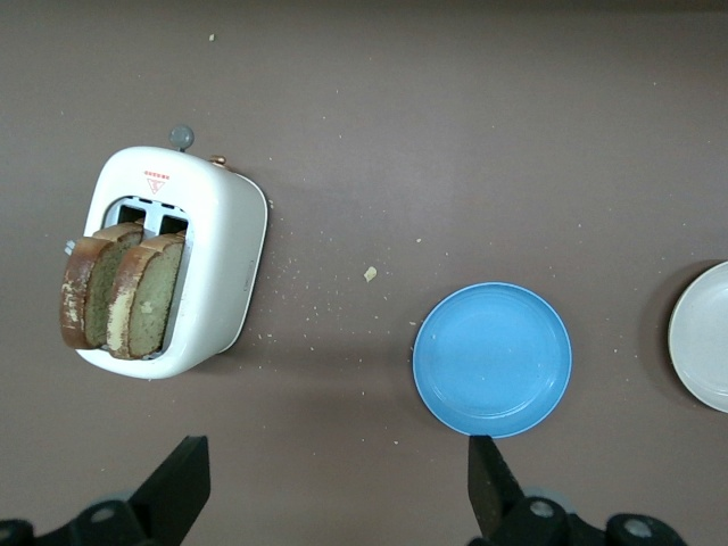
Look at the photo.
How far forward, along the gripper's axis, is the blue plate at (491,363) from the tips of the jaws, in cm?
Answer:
39.6 cm.
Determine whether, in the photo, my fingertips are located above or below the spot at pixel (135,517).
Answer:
Above.
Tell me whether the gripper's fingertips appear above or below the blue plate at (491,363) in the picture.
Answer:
Below.
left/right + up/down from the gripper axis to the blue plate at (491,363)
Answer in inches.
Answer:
6.7 in right / 3.3 in down.
